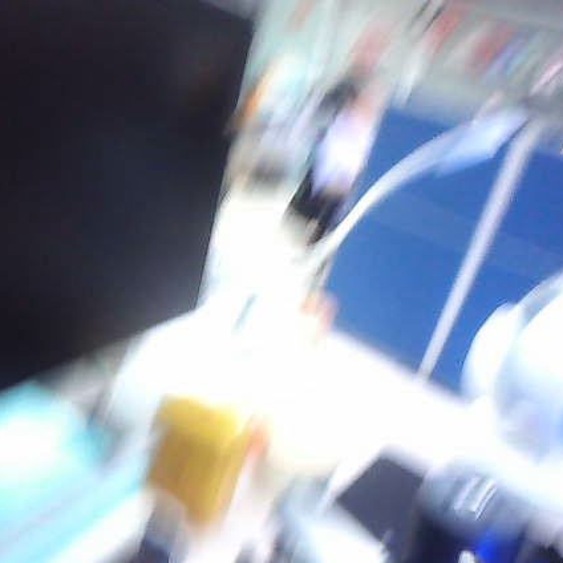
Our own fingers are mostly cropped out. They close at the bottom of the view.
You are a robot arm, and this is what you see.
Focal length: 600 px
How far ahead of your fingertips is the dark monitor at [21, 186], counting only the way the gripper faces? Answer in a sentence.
Moving straight along its axis, the tool tip reaches the level of the dark monitor at [21, 186] after 27.7 cm.

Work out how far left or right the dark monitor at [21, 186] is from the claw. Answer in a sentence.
Lining my fingers up with the dark monitor at [21, 186] takes a sideways move of 14.5 cm to the left.

